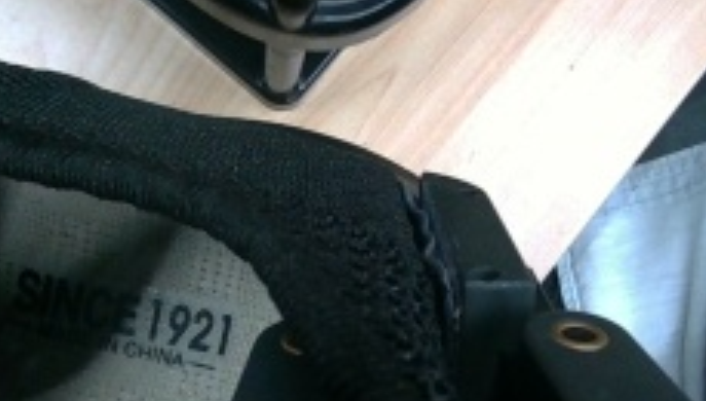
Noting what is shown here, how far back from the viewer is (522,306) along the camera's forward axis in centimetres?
8.5

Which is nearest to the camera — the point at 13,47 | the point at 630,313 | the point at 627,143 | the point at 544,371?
the point at 544,371

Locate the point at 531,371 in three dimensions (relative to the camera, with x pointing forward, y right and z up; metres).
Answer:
(0.076, 0.021, -0.020)

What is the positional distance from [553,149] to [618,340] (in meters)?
0.276

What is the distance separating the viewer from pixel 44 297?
0.436ft

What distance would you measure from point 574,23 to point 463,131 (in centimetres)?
8.2

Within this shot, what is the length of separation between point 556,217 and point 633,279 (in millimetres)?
102

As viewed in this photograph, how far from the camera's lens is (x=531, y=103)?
0.342m

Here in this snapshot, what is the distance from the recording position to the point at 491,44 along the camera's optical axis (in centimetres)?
34.1

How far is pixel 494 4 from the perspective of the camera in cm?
34.3

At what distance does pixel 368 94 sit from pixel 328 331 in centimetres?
26.6

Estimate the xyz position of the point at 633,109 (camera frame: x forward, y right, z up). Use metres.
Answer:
(0.350, 0.146, 0.047)

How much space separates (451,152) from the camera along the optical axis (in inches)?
13.15

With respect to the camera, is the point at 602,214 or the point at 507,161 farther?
the point at 602,214

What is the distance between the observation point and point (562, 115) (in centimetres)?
34.4

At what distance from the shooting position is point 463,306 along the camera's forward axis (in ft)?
0.276

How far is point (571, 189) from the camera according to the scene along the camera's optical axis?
0.342m

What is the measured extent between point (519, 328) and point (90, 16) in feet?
0.946

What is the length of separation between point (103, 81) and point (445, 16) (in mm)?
167

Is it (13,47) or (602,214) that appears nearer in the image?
(13,47)

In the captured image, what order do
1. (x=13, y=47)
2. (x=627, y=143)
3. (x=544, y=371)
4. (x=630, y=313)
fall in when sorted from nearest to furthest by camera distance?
(x=544, y=371) → (x=13, y=47) → (x=627, y=143) → (x=630, y=313)

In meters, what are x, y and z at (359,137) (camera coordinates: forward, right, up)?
(0.328, 0.003, 0.030)

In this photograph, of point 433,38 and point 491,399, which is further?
point 433,38
